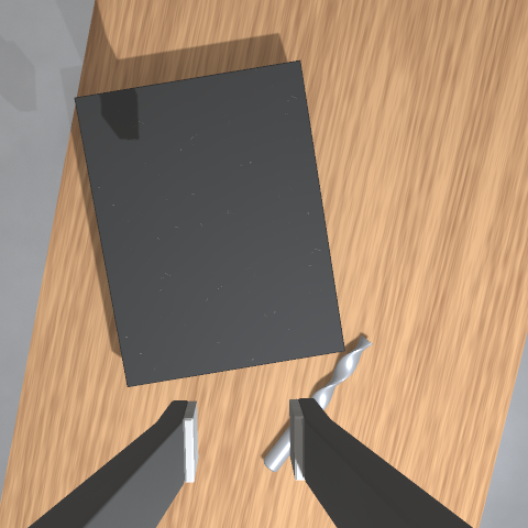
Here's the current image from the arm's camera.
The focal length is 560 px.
Tell me the distance between the camera and the box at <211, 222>. Answer in centimeters.
33.8 centimetres

In the wrist view, how should the gripper be shifted to sit in line with the box in centimeters?
left by 1.8 centimetres, up by 5.6 centimetres

distance left right from fingers to the drill bit in centimeters?
right by 5.5 centimetres

Lateral offset, tool tip to point <135, 312> in centimeters?
left by 6.4 centimetres

how far do I still have to push forward to be even with the drill bit
Answer in centimeters.
22.3 centimetres

How big a vertical shift, in the gripper frame, aims the gripper at point <135, 312> in centimeters?
up by 0.1 centimetres

Should the end effector go left or right so it's aligned with point <262, 374>?
right

How far in the gripper's pointing direction does point <135, 312> lie beyond the fingertips in centimeters?
18.7 centimetres

